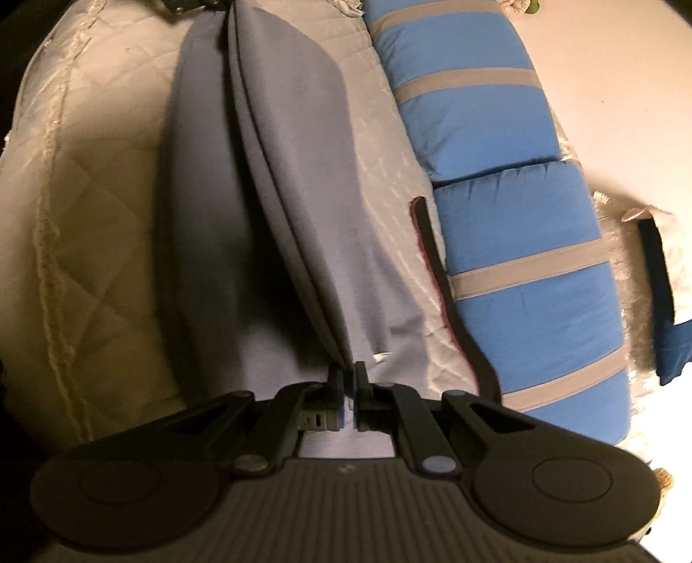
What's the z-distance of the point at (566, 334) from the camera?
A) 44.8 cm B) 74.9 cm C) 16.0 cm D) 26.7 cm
A

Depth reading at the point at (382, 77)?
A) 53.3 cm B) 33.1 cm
A

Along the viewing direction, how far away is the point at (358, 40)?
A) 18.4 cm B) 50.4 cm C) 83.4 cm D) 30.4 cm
B

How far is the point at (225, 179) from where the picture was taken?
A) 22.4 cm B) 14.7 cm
B

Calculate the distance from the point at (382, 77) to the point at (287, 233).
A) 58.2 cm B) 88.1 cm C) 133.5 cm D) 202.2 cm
A

